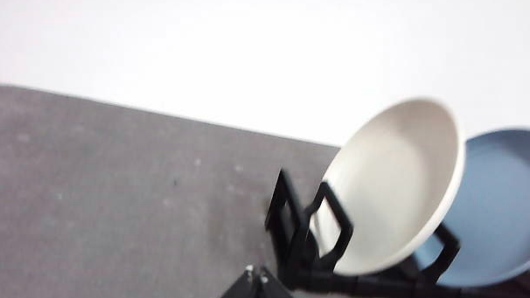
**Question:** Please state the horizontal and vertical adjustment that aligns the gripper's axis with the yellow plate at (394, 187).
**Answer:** Move 14.8 cm to the right and 6.5 cm down.

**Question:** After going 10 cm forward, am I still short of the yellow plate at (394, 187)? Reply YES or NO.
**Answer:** YES

